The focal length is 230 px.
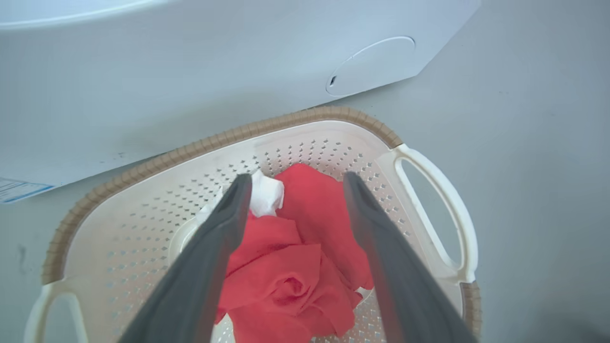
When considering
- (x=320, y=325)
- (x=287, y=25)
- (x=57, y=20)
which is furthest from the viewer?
(x=320, y=325)

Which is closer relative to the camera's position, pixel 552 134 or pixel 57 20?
pixel 57 20

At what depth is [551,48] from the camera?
0.415m

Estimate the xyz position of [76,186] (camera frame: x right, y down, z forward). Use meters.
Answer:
(-0.328, 0.030, 0.333)

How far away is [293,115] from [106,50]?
13.7 cm

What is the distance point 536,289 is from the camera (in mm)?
323

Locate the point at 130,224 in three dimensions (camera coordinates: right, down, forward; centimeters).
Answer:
(-16.0, 5.4, 21.7)

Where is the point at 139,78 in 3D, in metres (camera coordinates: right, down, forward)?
(-0.130, -0.069, 0.184)

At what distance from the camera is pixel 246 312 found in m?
0.236

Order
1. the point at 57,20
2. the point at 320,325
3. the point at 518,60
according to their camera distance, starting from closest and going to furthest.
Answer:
the point at 57,20, the point at 320,325, the point at 518,60

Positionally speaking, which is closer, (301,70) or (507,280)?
(301,70)

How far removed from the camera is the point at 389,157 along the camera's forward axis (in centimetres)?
23.5

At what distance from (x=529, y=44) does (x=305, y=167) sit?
0.493 m

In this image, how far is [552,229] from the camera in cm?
34.1

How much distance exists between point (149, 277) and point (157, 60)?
8.25 inches

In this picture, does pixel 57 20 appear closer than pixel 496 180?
Yes

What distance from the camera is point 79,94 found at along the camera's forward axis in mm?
178

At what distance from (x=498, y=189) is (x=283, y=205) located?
1.086 ft

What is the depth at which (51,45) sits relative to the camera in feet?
0.436

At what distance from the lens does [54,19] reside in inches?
4.78

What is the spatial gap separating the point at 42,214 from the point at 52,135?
0.202 metres

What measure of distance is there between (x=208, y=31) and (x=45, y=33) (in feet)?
0.297

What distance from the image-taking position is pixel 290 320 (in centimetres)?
23.0
